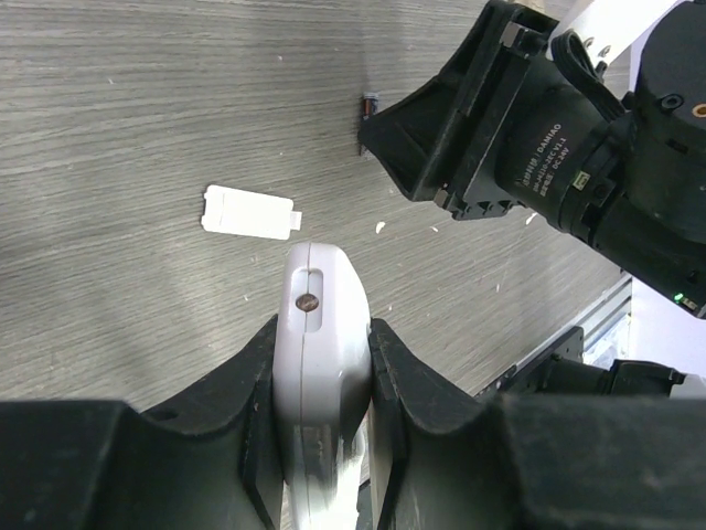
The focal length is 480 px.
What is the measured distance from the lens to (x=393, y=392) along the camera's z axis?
86 millimetres

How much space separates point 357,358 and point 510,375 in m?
0.457

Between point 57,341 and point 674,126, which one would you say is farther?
point 57,341

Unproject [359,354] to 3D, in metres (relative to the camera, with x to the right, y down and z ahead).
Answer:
(0.001, 0.019, 0.100)

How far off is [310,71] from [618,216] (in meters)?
0.186

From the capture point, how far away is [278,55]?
0.873ft

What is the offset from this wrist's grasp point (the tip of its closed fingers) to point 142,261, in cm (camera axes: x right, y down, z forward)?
(-9.3, -2.1, 7.8)

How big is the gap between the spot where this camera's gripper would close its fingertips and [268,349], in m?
0.041

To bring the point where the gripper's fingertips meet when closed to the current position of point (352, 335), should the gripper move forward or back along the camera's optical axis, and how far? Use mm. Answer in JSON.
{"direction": "back", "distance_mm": 48}

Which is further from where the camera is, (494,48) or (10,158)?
(494,48)

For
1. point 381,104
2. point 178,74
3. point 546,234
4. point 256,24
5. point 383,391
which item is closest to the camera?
point 383,391

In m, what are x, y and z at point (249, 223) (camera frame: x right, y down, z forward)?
(-0.058, -0.023, 0.264)

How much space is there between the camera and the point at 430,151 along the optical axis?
24.2 centimetres

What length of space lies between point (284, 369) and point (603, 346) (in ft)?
2.383

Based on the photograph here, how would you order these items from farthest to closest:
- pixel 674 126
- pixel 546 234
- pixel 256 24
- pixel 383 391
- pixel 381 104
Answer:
pixel 546 234, pixel 381 104, pixel 256 24, pixel 674 126, pixel 383 391

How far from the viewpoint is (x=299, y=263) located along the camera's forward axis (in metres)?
0.113

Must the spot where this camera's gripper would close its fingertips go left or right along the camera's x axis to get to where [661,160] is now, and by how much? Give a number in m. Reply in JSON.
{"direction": "right", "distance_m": 0.100}

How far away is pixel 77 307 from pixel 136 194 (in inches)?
2.27

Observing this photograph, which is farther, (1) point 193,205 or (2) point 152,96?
(1) point 193,205

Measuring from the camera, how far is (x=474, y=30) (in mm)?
219

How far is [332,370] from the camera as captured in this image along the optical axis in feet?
0.306

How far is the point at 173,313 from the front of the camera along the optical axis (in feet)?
0.790

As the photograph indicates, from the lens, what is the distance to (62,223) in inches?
7.88

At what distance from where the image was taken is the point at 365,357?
103 millimetres

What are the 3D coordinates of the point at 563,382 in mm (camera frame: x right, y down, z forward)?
(231, 130, 533)

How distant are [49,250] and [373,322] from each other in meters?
0.152

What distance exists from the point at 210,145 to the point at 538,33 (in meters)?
0.162
